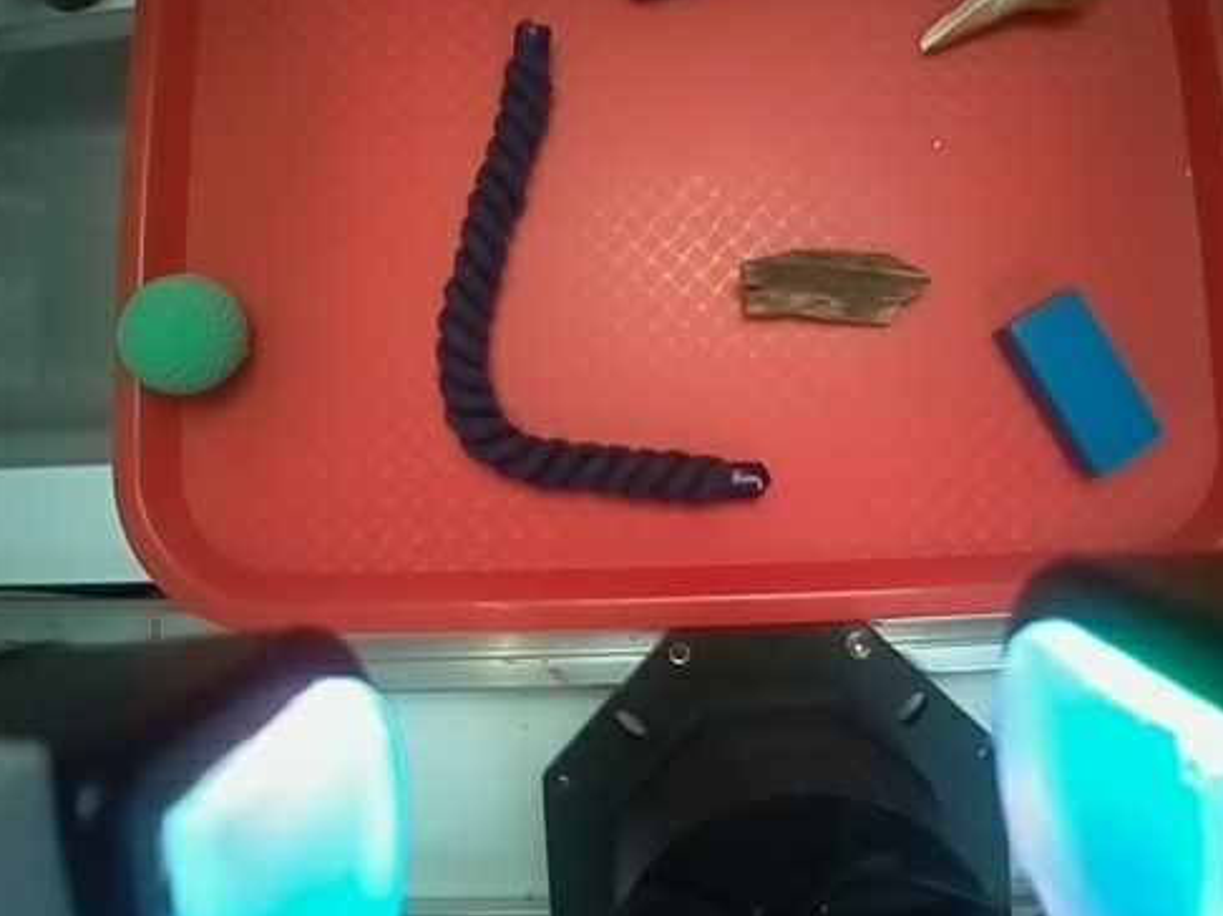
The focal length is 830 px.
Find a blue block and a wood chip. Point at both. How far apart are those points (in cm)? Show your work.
Blue block: at (1078, 381), depth ~ 27.1 cm
Wood chip: at (831, 290), depth ~ 27.0 cm
Offset in the image plane ~ 8.7 cm
Depth offset = 27.1 - 27.0 = 0.1 cm
Distance = sqrt(offset in the image plane**2 + depth offset**2) = sqrt(8.7**2 + 0.1**2) = 8.7 cm
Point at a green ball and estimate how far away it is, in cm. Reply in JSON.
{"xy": [184, 335], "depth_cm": 25.2}
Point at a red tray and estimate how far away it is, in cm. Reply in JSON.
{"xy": [703, 585], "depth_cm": 26.7}
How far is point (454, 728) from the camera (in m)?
0.269
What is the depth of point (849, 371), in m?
0.279
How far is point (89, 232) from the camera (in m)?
0.284
